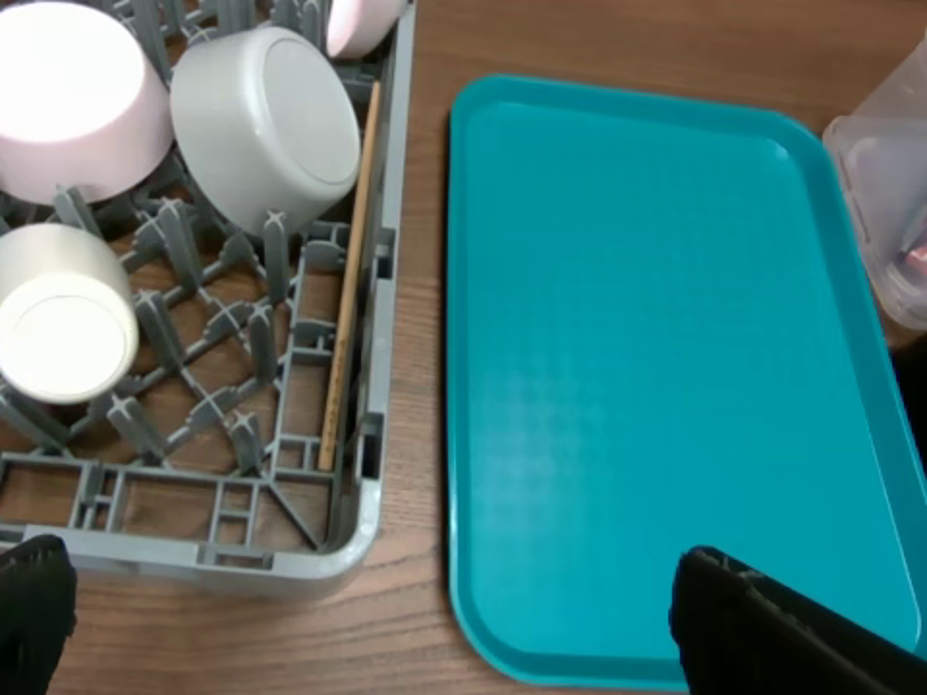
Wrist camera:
(1) Work out how far left or right the teal tray at (676, 421) is from the claw. Roughly is fine.
Solution: 0.19 meters right
(2) tcp to the teal tray at (676, 421) along the approach axis, how far
Roughly is fine.
Solution: approximately 0.26 meters
